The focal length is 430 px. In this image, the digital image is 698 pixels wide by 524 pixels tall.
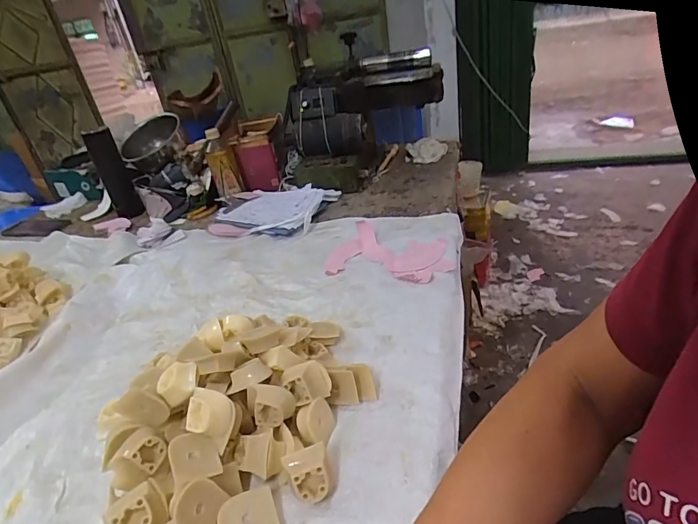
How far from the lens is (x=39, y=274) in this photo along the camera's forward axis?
0.805 metres

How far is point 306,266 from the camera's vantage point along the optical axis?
2.422 feet

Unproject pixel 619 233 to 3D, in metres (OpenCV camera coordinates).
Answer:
(1.206, -0.125, 1.904)

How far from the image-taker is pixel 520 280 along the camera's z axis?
1740mm

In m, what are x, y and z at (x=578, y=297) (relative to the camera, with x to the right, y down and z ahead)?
(0.861, 0.133, 1.607)

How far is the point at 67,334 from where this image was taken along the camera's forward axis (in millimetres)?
637

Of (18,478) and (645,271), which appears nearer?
(645,271)

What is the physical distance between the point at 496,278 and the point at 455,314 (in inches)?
49.78

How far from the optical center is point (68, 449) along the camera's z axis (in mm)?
483

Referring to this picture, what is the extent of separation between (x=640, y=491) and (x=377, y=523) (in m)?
0.226

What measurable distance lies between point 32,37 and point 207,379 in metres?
2.562

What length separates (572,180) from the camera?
247.0 cm

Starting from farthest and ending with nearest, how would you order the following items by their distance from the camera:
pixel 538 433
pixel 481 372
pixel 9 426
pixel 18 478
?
pixel 481 372
pixel 9 426
pixel 18 478
pixel 538 433

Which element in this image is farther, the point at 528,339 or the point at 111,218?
the point at 528,339

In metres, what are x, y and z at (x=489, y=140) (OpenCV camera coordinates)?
(0.836, -0.723, 2.544)

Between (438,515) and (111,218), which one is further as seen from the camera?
(111,218)

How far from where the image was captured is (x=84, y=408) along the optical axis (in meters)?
0.529

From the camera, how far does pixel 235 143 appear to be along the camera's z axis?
982mm

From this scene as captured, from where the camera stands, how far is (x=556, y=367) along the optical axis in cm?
30.3

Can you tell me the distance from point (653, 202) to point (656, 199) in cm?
4.2

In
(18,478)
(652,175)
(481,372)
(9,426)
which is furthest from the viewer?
(652,175)

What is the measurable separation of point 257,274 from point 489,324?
3.465ft

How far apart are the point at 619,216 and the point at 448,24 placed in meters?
1.395
